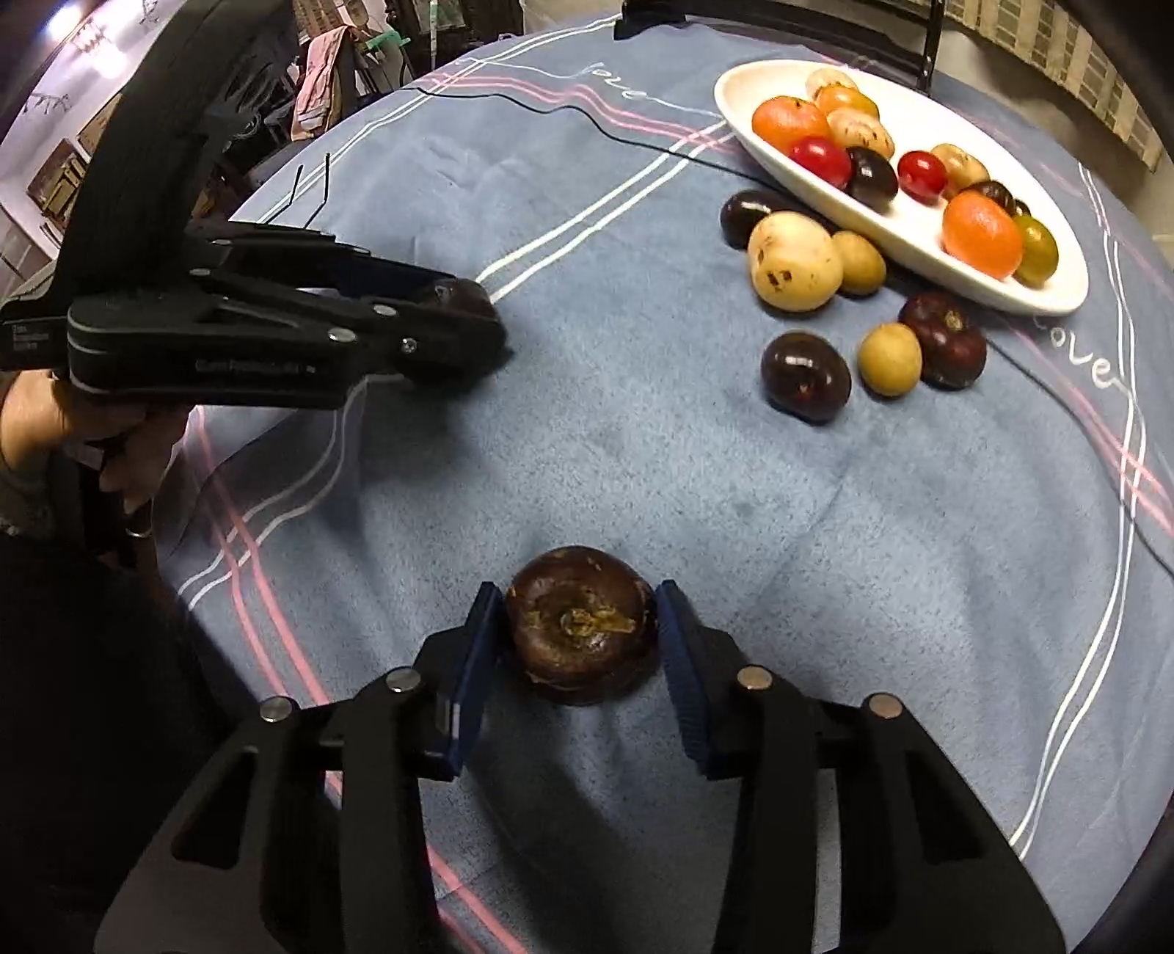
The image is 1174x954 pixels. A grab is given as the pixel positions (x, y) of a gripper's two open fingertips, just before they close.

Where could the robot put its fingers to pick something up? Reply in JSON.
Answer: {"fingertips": [[745, 433], [836, 335]]}

